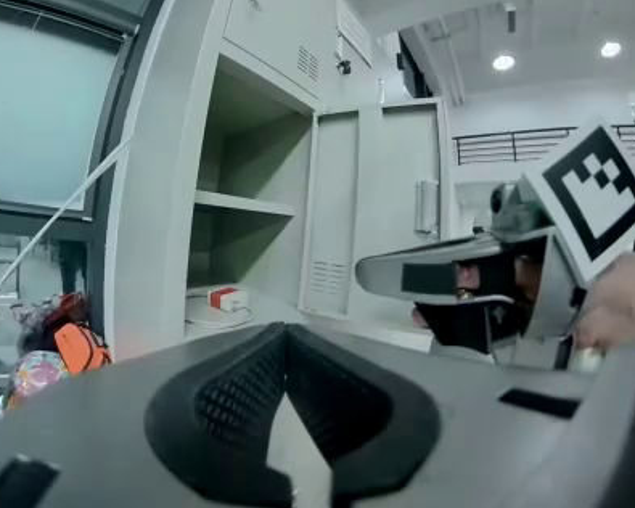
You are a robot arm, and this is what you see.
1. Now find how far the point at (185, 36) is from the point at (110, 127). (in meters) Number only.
0.61
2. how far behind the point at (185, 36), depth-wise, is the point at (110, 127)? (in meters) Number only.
0.32
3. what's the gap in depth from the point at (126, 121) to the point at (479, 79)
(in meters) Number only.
3.90
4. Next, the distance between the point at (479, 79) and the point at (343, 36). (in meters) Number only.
6.69
